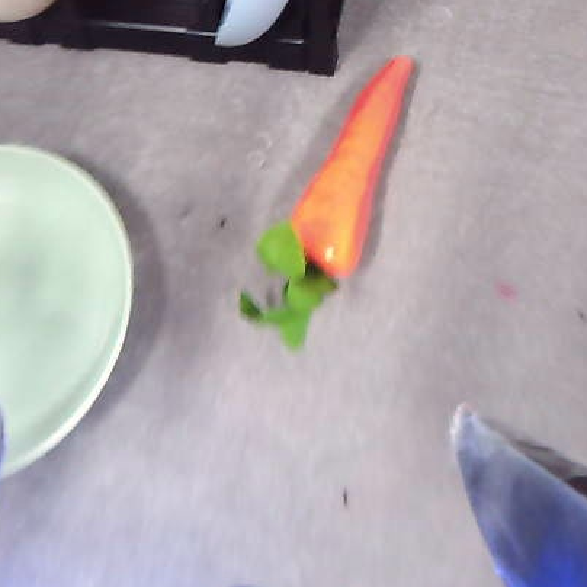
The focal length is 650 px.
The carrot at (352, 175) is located 24.0 cm from the end effector's fingertips.
